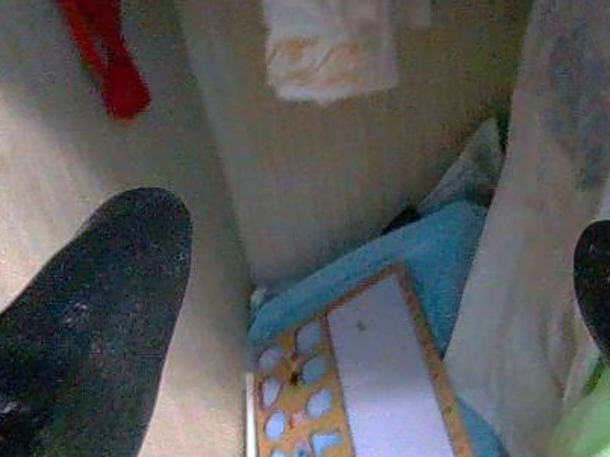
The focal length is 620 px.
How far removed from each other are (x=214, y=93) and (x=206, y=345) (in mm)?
240

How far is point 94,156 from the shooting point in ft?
1.30

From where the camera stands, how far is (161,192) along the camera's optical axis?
0.10 meters

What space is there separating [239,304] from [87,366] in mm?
608

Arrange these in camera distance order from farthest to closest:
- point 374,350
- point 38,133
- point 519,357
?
point 374,350 > point 519,357 > point 38,133

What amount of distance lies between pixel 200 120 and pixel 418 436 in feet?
1.15

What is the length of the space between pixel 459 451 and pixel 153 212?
0.47 m

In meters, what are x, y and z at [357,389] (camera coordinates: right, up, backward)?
(0.050, -0.149, -0.578)

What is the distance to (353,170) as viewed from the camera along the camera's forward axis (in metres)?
0.65

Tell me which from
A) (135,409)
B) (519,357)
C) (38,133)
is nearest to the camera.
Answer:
(135,409)

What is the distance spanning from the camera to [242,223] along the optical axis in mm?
681

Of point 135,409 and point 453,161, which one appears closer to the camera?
point 135,409

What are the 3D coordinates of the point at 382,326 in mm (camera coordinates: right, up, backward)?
(76, -95, -603)

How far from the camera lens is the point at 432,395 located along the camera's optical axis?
21.10 inches

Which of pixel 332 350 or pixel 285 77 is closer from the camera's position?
pixel 285 77

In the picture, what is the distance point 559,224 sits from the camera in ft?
1.45

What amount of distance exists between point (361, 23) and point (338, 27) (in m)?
0.01

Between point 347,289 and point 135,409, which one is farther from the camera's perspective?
point 347,289

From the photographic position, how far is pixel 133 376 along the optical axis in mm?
79

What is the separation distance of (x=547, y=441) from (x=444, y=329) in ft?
0.51

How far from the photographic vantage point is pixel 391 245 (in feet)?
2.09

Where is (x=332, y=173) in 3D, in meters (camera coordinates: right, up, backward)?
(0.029, 0.059, -0.653)

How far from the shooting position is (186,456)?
492 millimetres
